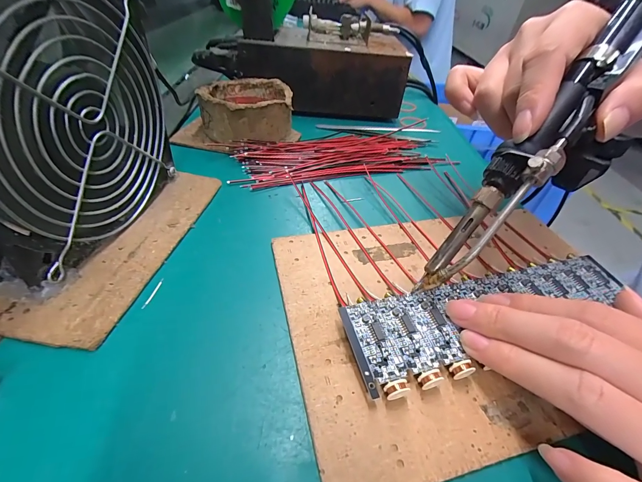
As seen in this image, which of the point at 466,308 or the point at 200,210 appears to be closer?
the point at 466,308

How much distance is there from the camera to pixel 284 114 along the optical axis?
28.0 cm

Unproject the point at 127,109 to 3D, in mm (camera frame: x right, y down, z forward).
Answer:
(-106, -72, 171)

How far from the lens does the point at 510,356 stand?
0.401ft

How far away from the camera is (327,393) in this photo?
12.7 cm

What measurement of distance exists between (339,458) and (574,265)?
0.17 metres

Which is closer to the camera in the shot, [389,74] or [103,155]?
[103,155]

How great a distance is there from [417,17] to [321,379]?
1.31 m

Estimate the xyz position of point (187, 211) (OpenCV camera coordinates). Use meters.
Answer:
(-0.088, -0.020, 0.207)

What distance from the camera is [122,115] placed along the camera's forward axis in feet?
0.55

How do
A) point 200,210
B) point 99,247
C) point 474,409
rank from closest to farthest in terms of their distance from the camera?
point 474,409
point 99,247
point 200,210

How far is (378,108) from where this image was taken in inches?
13.81

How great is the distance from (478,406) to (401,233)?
10.9 cm

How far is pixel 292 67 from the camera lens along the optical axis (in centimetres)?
31.3

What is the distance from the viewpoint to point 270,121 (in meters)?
0.27

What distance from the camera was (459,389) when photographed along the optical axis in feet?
0.43

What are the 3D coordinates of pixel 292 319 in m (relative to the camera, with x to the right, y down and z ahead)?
(-0.014, 0.038, 0.152)

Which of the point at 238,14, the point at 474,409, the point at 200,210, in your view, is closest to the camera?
the point at 474,409

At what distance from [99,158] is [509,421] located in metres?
0.22

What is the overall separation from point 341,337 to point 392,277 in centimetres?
5.0

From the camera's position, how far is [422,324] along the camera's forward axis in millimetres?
147

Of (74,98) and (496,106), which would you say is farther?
(496,106)

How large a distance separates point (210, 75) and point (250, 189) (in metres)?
0.27
